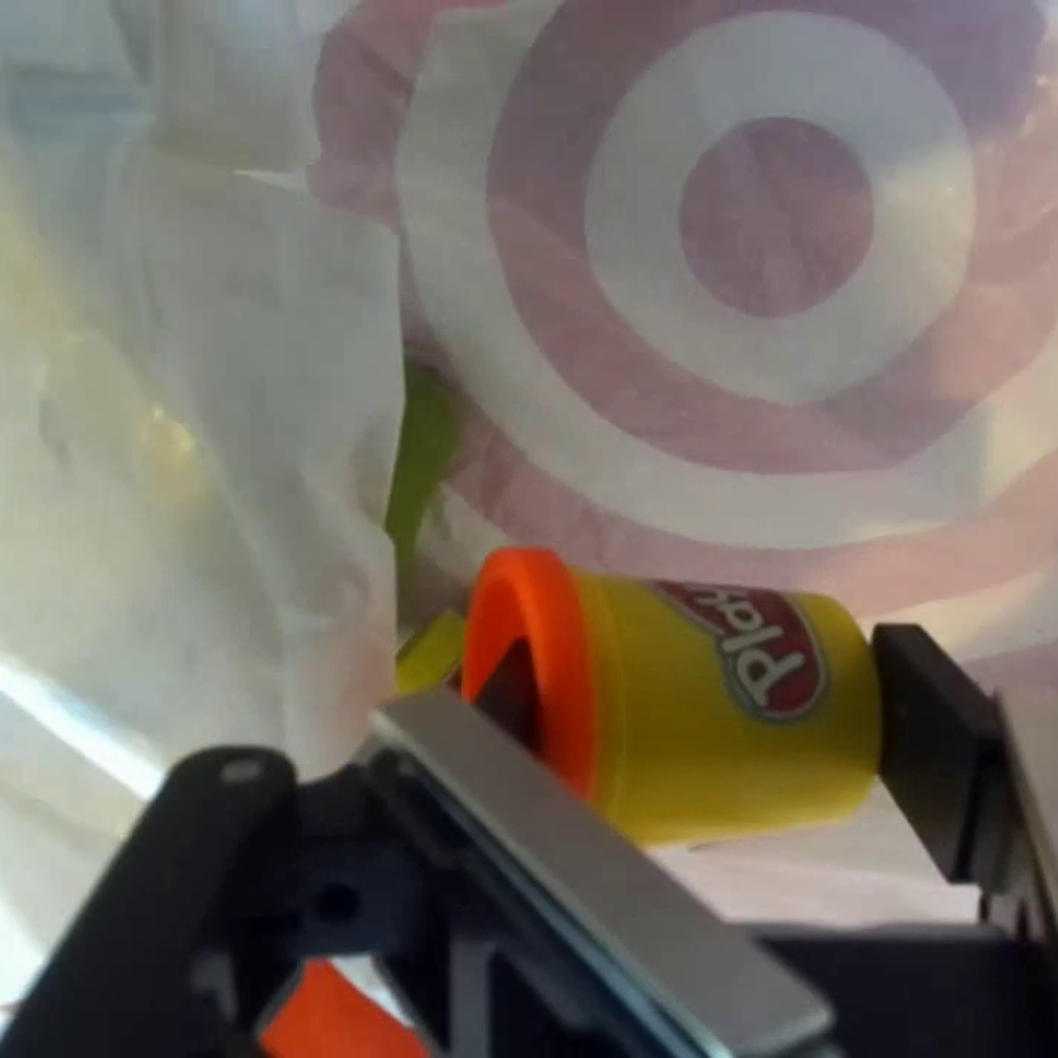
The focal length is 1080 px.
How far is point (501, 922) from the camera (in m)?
0.095
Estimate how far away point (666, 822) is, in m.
0.151
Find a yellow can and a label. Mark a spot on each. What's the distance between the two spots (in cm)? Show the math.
Yellow can: at (707, 692), depth ≈ 15.0 cm
Label: at (760, 629), depth ≈ 15.9 cm
Difference in the image plane ≈ 1.2 cm
Depth difference = 15.9 - 15.0 = 0.9 cm
Distance = √(difference in the image plane² + depth difference²) = √(1.2² + 0.9²) = 1.5 cm
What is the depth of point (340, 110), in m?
0.245
